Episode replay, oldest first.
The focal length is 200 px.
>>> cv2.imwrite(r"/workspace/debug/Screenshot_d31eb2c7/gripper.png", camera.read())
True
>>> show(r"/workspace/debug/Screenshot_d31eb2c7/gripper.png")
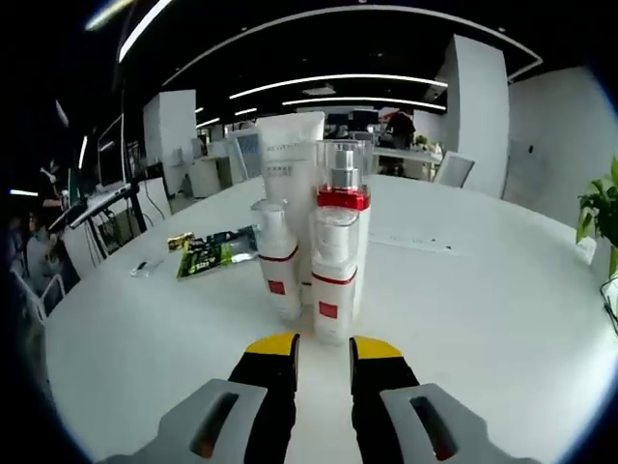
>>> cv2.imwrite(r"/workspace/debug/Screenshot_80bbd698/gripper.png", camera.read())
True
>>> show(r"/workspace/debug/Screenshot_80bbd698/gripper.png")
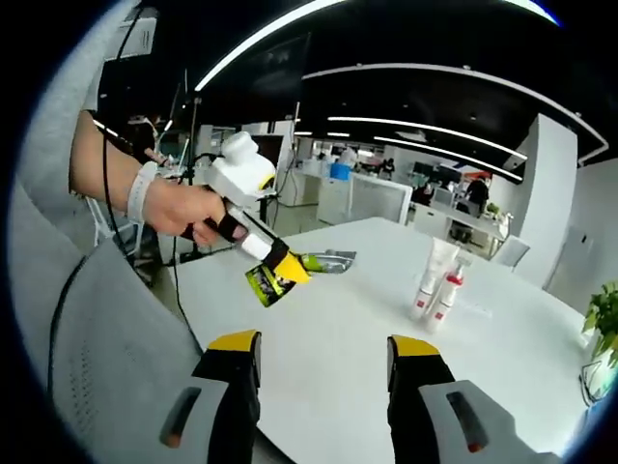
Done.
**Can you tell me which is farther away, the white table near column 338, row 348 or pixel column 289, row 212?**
pixel column 289, row 212

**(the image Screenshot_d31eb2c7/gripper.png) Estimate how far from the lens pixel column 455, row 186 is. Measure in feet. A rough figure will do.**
4

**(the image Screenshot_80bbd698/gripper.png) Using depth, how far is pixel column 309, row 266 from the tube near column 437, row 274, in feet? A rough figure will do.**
1

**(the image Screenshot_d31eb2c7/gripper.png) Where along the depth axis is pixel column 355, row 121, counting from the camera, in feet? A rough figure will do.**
13

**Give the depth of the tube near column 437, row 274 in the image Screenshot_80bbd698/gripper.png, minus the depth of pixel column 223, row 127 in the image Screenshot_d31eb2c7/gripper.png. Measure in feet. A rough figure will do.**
-13

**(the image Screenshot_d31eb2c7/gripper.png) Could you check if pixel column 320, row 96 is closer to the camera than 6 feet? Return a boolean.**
False

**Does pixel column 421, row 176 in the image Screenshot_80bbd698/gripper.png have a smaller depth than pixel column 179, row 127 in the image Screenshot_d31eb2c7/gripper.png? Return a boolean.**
False

